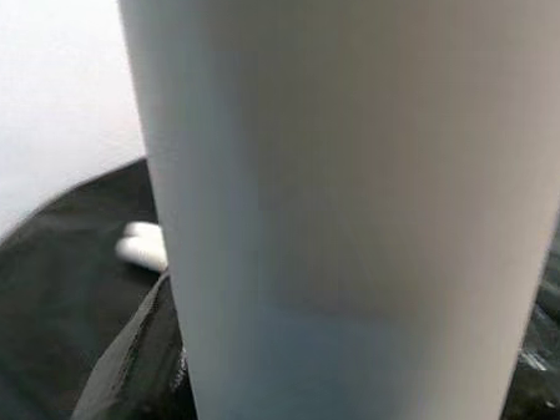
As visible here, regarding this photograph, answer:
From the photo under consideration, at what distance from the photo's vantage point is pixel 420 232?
4.8 cm

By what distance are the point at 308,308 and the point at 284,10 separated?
0.030 meters

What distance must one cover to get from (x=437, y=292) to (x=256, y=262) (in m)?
0.018

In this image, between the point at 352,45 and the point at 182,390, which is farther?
the point at 182,390

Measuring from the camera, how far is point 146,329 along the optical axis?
6.9cm

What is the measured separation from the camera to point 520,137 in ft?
0.148

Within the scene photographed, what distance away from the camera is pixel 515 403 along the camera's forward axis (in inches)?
2.53

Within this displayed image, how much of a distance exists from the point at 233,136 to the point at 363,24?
0.61 inches

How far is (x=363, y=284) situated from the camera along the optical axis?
2.02 inches

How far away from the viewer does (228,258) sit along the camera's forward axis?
0.054m

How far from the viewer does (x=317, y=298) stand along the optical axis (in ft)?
0.174

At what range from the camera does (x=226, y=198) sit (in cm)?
5.1

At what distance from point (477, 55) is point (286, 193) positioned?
0.066ft

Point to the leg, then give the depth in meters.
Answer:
(358,192), 0.047 meters

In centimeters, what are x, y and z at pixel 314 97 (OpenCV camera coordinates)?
(0.3, -1.0, 4.3)

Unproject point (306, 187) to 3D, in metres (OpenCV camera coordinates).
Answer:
(0.002, -0.002, 0.047)
